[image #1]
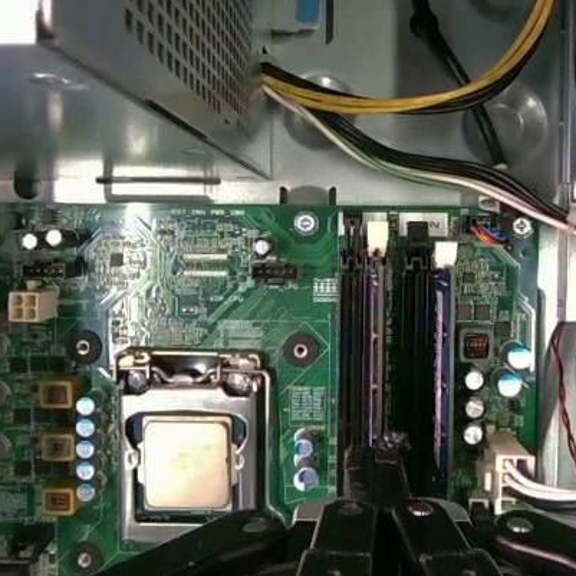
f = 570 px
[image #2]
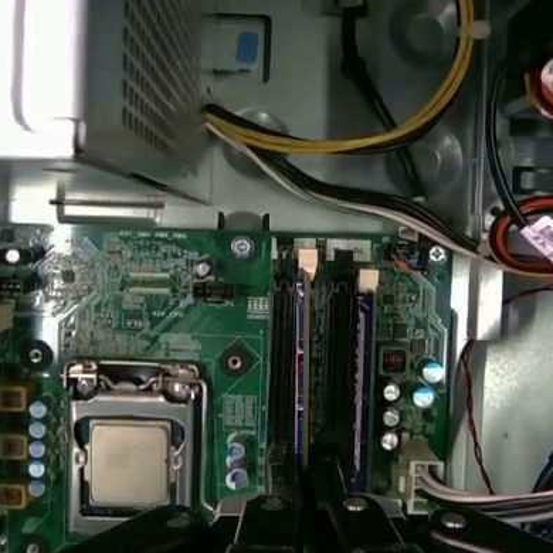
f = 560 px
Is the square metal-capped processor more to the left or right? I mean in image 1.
Left.
